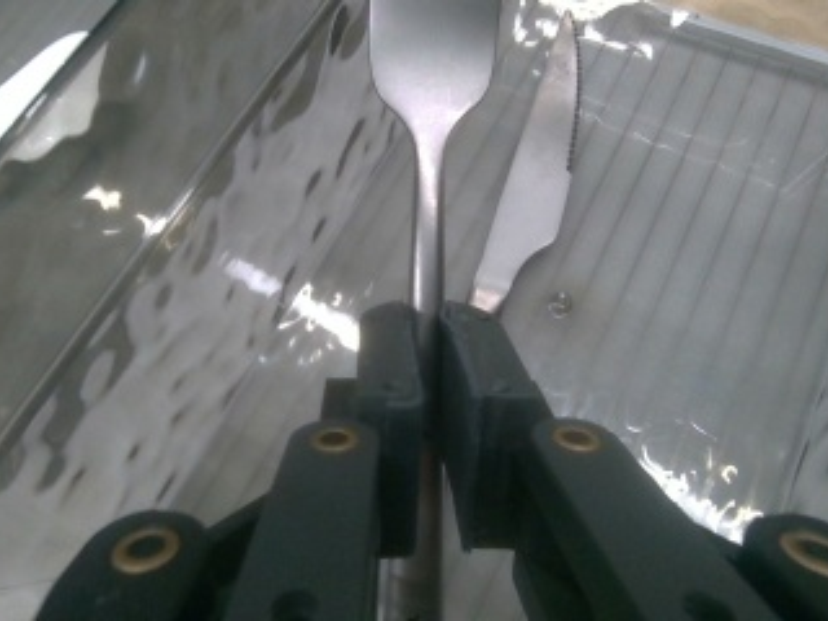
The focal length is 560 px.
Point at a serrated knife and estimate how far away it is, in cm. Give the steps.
Pixel: (539, 156)
Opposite edges: (515, 160), (569, 178)
Size in pixels = sqrt((569 - 515)^2 + (178 - 160)^2) = 57 px
Actual size ≈ 1.9 cm
Depth = focal length * actual size / size in pixels = 560 * 1.9 / 57 = 18.7 cm
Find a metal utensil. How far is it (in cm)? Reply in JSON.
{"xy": [430, 78], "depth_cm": 9.2}
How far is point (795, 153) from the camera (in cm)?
18.6
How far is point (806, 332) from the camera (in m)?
0.166
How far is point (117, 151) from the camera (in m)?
0.147
